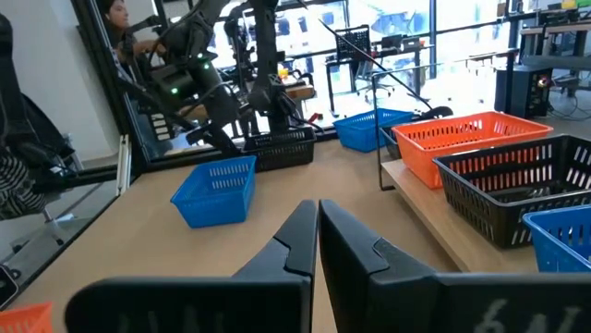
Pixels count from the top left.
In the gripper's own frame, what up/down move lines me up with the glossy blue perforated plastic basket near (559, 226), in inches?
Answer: down 2.6
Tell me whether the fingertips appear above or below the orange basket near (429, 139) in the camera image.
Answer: Below
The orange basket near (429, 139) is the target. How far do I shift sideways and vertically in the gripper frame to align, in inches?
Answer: right 8.3, down 2.9
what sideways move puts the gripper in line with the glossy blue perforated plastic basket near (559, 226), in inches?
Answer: right 7.5
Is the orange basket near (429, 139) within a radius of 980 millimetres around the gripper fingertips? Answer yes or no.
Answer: Yes
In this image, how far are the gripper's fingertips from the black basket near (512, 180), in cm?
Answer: 35.5
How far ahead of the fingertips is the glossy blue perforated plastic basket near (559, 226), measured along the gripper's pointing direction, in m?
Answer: 0.101
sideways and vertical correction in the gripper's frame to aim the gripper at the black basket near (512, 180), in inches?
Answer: right 9.9, down 3.4
